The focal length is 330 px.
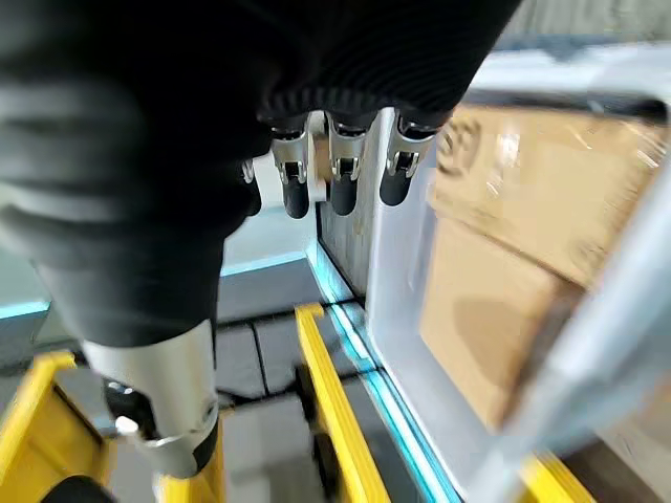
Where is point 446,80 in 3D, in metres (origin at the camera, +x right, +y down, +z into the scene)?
(0.028, -0.041, 0.073)

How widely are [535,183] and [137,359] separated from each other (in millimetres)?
373

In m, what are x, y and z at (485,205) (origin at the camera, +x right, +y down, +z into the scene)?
(0.200, -0.074, 0.397)

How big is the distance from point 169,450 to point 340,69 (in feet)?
0.316

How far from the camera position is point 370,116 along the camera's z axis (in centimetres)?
12.6

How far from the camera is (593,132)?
0.264 m

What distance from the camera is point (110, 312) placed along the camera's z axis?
66mm

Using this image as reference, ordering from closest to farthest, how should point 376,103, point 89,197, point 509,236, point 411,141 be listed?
point 89,197, point 376,103, point 411,141, point 509,236

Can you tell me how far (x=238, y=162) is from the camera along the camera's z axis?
0.203 ft

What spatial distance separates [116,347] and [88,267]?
19 mm

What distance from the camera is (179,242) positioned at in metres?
0.061

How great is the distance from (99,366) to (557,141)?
37.0 cm

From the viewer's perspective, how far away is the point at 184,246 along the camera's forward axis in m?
0.062

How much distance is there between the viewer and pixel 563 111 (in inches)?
11.44

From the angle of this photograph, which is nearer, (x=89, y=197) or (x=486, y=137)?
(x=89, y=197)

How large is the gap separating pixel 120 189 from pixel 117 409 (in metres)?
0.055

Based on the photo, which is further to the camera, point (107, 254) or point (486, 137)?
point (486, 137)

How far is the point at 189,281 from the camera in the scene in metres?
0.067

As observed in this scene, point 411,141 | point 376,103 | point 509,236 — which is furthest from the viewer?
point 509,236

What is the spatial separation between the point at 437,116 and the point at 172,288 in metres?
0.084

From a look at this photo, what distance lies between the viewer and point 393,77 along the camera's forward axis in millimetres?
68

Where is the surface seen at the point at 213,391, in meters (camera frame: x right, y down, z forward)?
(-0.029, 0.034, 0.091)
